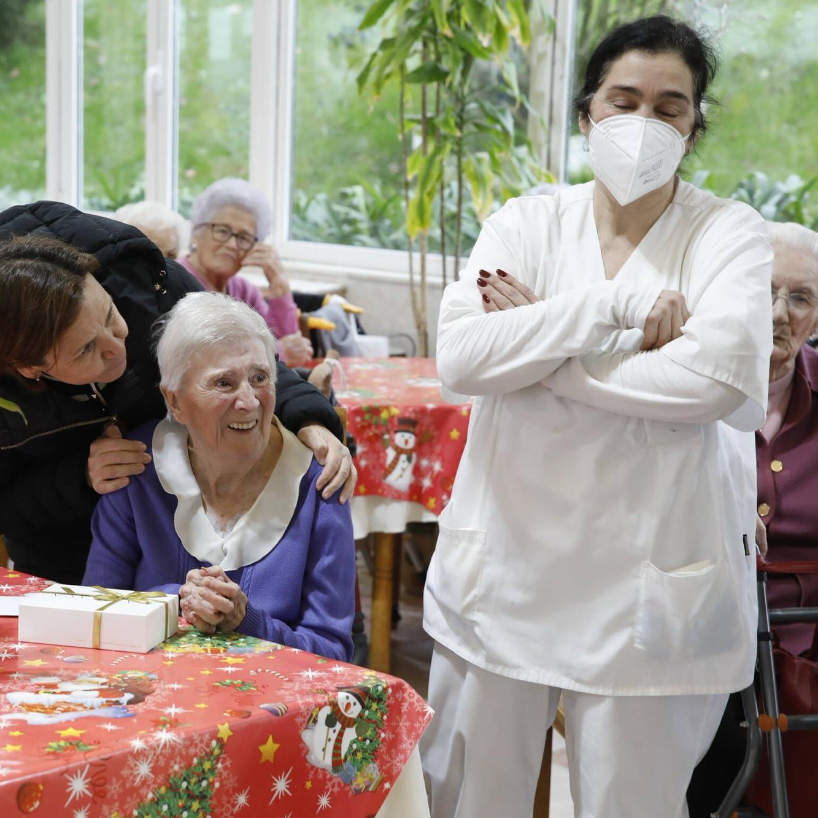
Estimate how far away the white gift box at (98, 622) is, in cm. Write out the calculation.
Opposite edges: (18, 611), (177, 625)
True size: about 21.1 cm
Size in the image = sqrt((177 - 18)^2 + (625 - 611)^2) = 160 px
Focal length: about 1200 px
Depth = focal length * true size / size in the image = 1200 * 21.1 / 160 = 158.2 cm
